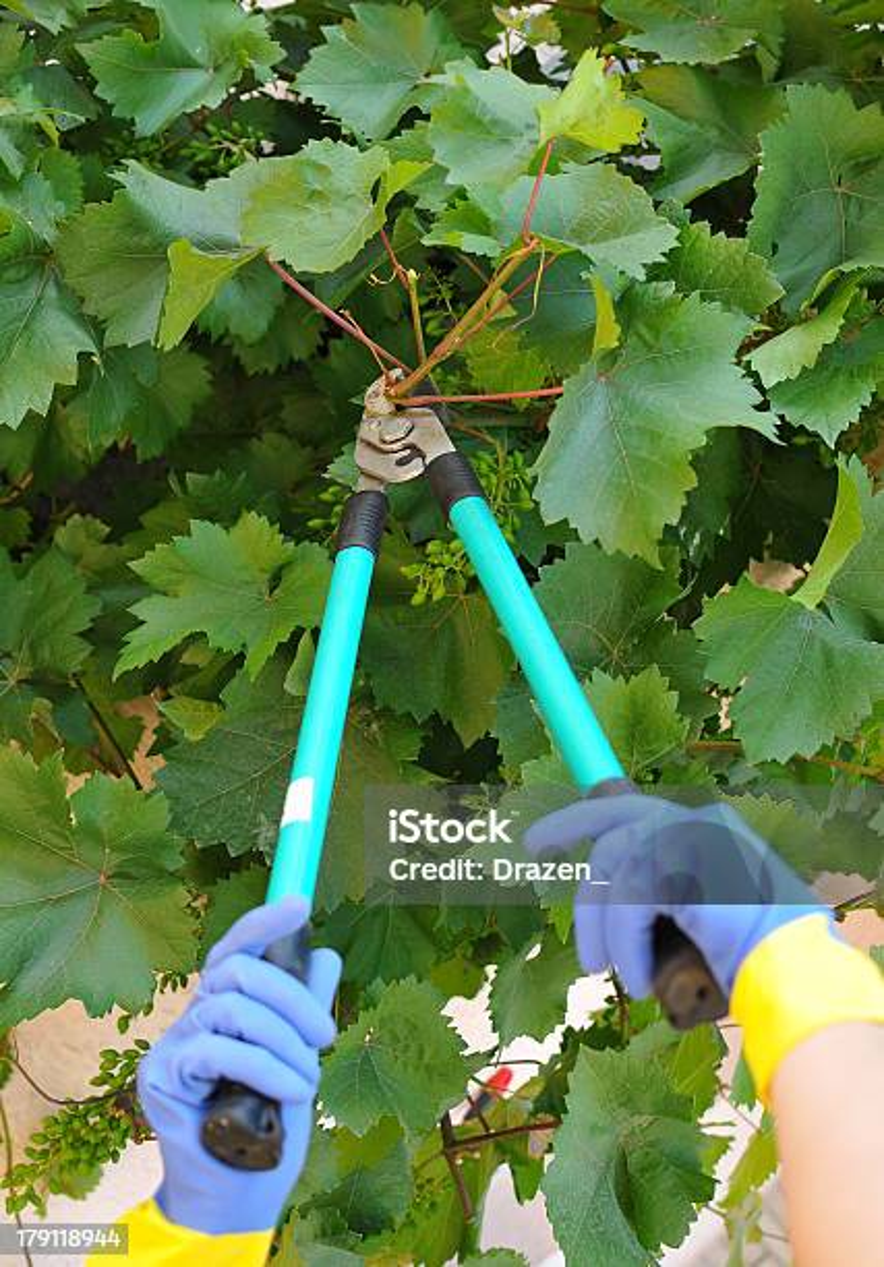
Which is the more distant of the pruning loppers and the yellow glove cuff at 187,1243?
the pruning loppers
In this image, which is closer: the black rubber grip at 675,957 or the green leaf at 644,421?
the black rubber grip
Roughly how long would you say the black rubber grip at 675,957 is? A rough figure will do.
12 centimeters
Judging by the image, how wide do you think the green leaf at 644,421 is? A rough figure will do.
12 centimeters
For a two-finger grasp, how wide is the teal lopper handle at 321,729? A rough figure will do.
2 centimeters
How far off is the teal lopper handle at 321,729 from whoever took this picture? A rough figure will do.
106 centimeters
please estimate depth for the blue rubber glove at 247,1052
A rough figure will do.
91 centimeters
